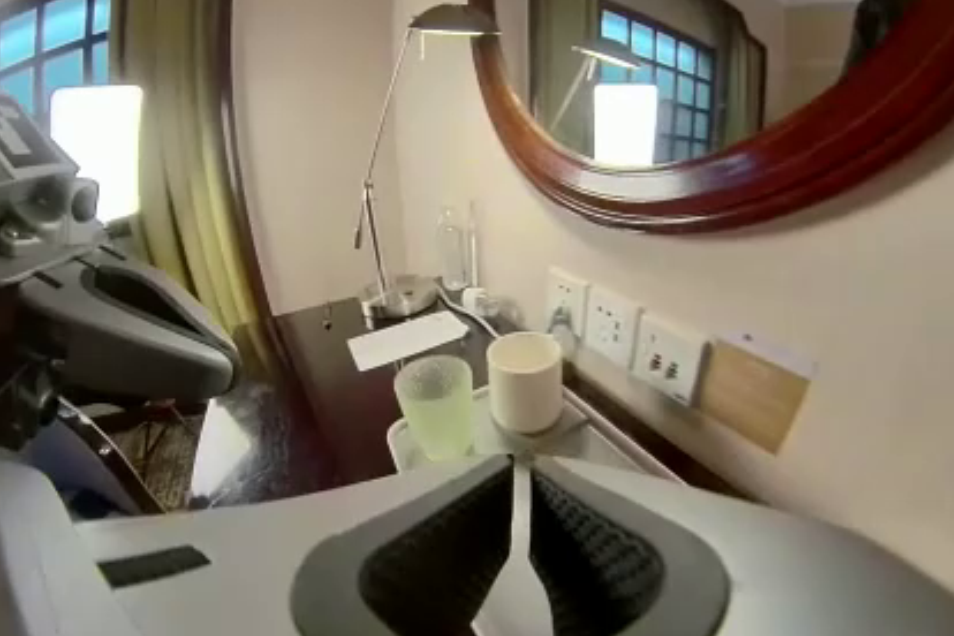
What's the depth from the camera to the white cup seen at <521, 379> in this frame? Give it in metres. ~0.352 metres
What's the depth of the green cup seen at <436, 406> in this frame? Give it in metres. ~0.318 metres
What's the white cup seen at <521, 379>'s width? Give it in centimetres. ~7.8 centimetres
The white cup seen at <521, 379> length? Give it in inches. ~4.7 inches
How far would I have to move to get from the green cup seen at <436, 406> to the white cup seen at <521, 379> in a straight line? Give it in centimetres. ~9.1 centimetres
